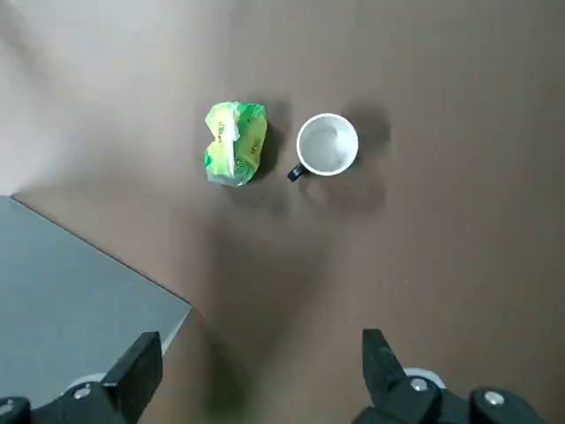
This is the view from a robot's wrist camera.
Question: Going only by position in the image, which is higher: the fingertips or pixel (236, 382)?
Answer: The fingertips

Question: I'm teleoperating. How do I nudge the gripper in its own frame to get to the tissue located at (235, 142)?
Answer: 6.9 cm to the left, 12.1 cm up, 39.7 cm forward

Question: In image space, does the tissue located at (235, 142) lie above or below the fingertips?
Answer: Above

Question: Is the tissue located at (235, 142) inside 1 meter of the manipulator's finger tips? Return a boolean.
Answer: True

